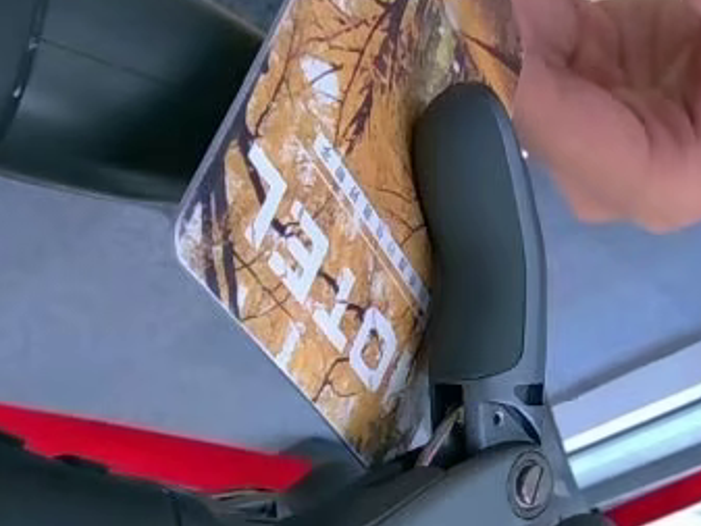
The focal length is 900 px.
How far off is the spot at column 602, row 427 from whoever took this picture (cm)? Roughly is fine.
363 centimeters.

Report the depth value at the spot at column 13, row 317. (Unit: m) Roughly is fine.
2.08 meters.

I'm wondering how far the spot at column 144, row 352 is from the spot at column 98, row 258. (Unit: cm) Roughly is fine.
46 centimeters.

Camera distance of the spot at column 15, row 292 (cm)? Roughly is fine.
201 centimeters.

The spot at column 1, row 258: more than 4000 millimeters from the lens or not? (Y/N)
N.

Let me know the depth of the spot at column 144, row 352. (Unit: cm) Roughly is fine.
237 centimeters.

